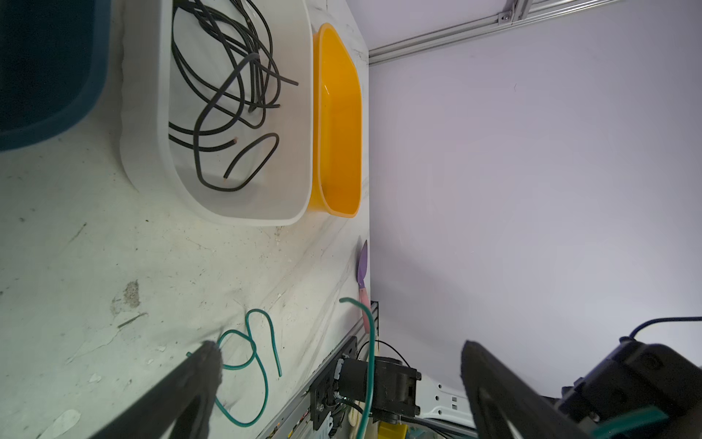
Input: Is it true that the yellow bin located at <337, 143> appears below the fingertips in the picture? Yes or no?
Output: no
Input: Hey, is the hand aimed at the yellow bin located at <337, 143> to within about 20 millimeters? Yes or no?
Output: yes
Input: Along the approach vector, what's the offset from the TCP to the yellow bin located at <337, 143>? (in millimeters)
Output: 405 millimeters
